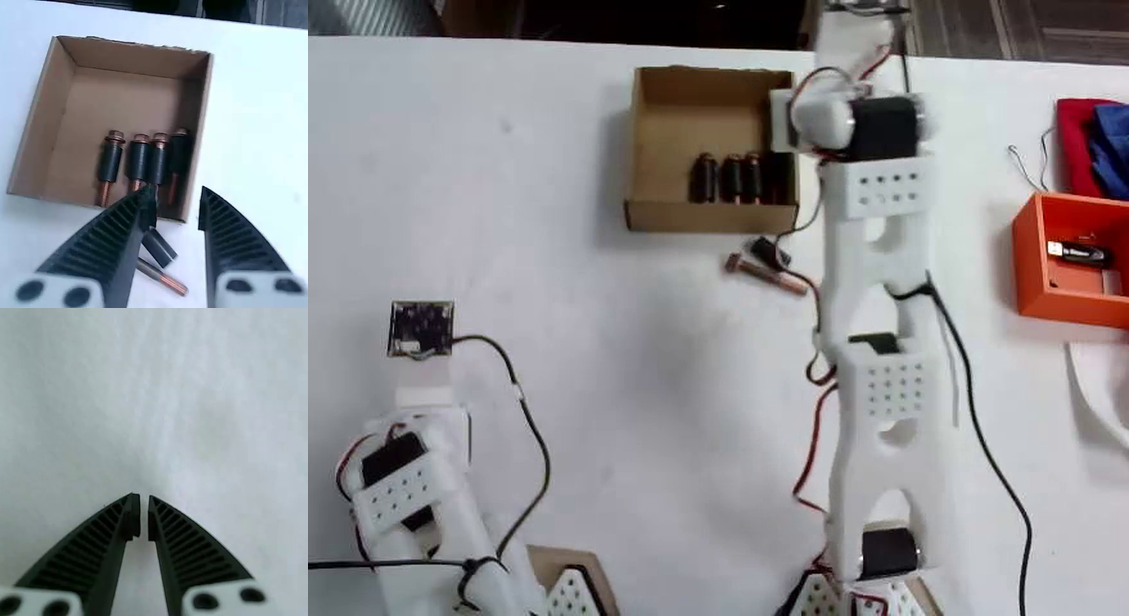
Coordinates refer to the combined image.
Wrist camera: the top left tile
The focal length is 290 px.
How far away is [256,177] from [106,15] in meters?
0.25

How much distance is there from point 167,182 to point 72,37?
161mm

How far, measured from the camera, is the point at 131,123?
302mm

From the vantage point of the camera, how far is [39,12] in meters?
0.35

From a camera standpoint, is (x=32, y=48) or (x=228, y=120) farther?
(x=32, y=48)

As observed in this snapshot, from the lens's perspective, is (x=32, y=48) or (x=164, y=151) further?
(x=32, y=48)

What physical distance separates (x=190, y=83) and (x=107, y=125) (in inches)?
3.84

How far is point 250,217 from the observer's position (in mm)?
265

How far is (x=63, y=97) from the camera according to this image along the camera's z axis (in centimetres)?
31.0

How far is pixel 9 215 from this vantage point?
0.961 ft

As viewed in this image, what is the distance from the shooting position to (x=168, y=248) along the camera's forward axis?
255 millimetres

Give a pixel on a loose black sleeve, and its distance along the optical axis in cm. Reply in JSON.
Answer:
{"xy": [159, 246], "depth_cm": 25.5}

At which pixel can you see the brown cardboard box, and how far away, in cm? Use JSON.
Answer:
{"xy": [36, 134], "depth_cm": 27.2}

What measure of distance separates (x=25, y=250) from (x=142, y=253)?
110 mm

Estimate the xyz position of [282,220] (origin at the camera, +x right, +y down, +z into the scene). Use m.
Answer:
(0.119, 0.062, 0.261)

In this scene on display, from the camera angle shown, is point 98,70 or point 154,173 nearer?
point 154,173

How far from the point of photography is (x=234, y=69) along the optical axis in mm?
303

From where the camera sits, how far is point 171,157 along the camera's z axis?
0.27 metres

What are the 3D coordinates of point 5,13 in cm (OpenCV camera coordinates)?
(-17.5, -16.6, 35.7)
